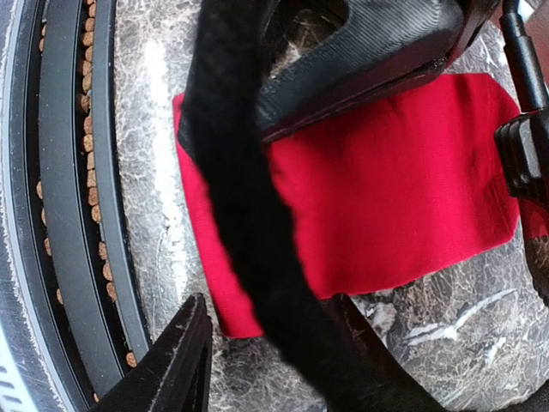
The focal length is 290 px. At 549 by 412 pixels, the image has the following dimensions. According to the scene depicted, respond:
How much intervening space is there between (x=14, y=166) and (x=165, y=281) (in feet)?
0.29

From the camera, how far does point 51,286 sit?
0.11 metres

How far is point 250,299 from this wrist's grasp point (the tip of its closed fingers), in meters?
0.02

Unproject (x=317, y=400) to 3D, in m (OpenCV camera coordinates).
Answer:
(0.023, 0.087, 0.112)

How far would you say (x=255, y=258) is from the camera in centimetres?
10.0

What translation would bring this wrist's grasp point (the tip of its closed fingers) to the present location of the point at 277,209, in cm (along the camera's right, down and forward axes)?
(0.3, -2.9, 1.9)

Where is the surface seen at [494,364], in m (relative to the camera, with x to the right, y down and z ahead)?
(0.132, 0.091, 0.117)

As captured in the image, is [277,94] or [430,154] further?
[430,154]

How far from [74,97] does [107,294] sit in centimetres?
8.6

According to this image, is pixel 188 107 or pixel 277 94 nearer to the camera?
pixel 277 94

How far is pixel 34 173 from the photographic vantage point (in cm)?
10.3

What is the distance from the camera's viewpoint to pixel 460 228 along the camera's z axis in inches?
4.08

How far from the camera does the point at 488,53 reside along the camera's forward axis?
0.11 m

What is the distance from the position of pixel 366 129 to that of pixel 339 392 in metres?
0.09

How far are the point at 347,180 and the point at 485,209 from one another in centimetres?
6.7

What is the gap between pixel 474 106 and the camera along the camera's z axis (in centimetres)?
10.3

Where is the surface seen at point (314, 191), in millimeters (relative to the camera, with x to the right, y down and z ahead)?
(17, -5, 101)

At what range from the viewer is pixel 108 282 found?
11.2 centimetres

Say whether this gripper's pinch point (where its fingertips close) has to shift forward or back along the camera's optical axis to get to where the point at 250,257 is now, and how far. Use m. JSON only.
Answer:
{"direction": "forward", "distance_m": 0.020}

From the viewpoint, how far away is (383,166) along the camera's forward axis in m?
0.10

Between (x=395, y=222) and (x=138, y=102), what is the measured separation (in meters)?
0.11

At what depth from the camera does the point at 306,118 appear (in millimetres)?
73

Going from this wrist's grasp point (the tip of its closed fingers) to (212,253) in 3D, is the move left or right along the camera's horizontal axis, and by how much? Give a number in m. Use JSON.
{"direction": "left", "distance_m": 0.020}

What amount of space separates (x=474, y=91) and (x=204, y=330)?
0.14 meters

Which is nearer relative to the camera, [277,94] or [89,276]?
[277,94]
